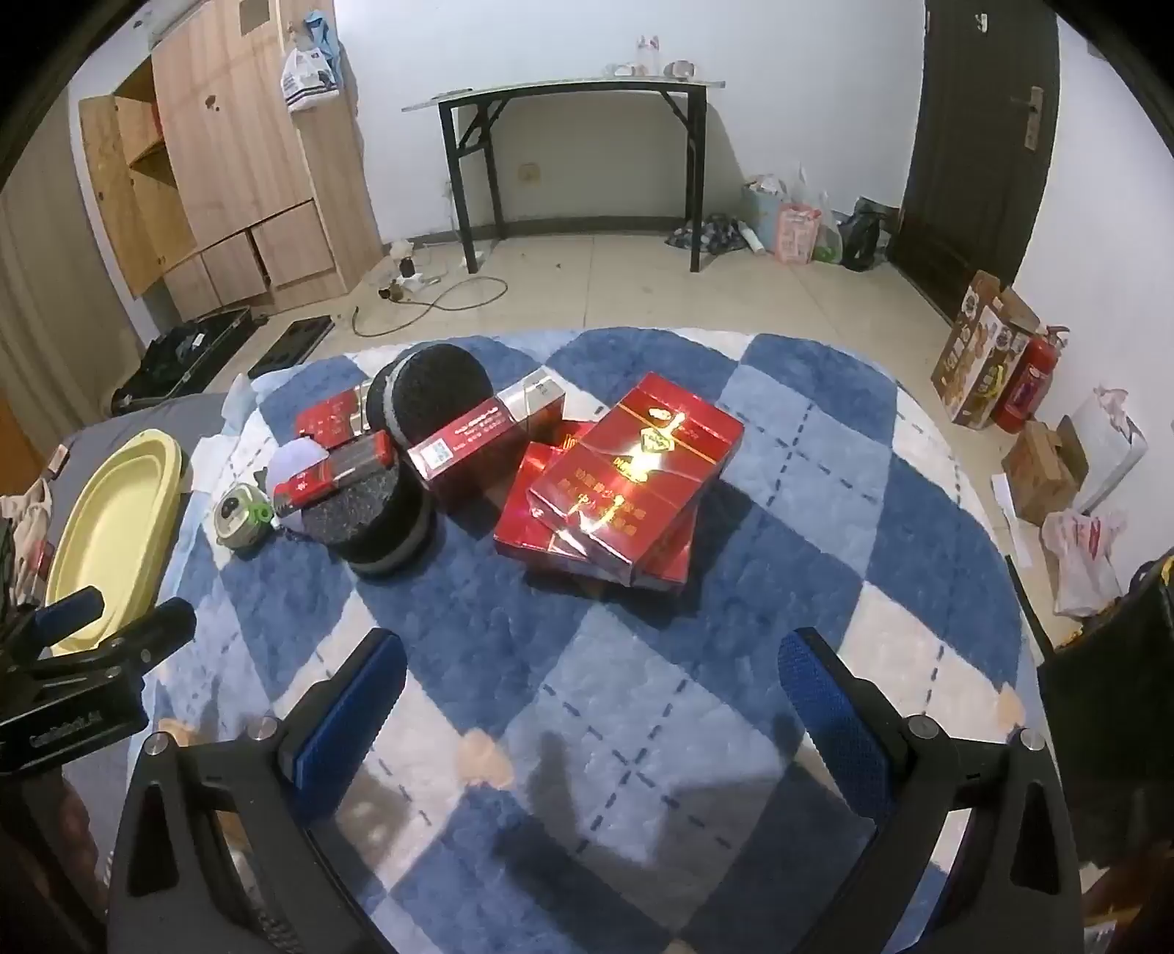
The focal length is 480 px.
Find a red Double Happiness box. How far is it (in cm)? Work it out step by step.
Location: (625, 485)
Endpoints: (589, 431), (688, 510)
Size in pixels = sqrt((688 - 589)**2 + (510 - 431)**2) = 127 px
Actual size ~ 6.5 cm
Depth = focal length * actual size / size in pixels = 480 * 6.5 / 127 = 24.6 cm
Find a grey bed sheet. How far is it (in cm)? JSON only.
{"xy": [189, 419], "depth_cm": 50.1}
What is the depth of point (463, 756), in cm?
23.8
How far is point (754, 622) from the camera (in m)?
0.260
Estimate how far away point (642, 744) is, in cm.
23.3
